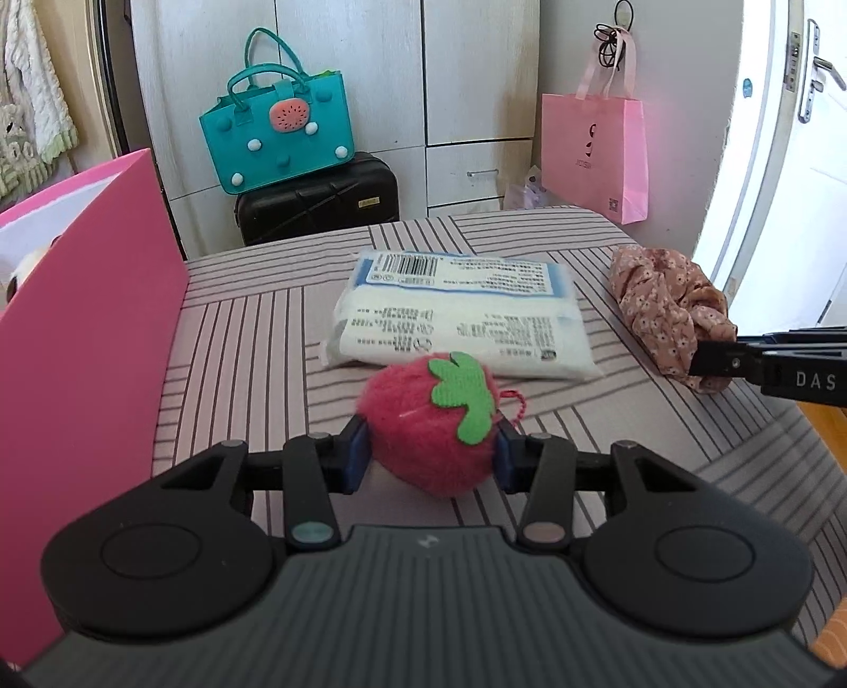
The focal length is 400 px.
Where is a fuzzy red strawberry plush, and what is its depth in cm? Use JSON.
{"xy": [432, 417], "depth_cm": 11.7}
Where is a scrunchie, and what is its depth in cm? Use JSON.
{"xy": [667, 313], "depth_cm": 17.9}
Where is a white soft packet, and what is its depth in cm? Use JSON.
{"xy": [460, 317], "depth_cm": 19.4}
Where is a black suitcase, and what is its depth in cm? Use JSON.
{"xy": [317, 198], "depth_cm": 72.9}
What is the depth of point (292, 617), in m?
0.040
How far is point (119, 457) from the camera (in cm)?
12.1
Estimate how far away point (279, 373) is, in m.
0.194
